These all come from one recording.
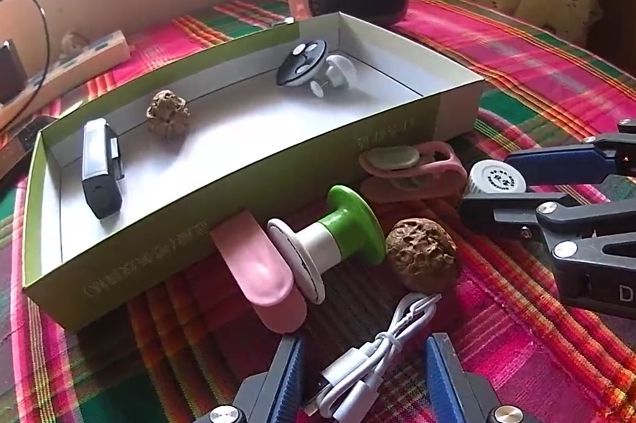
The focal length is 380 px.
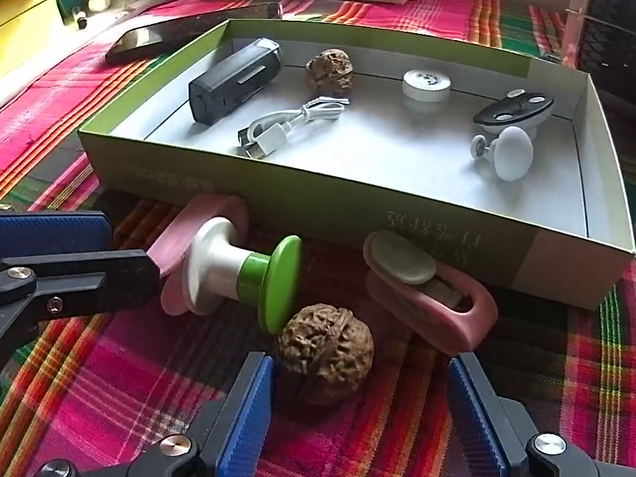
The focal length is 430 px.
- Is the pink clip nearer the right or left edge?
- left
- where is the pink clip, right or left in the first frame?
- right
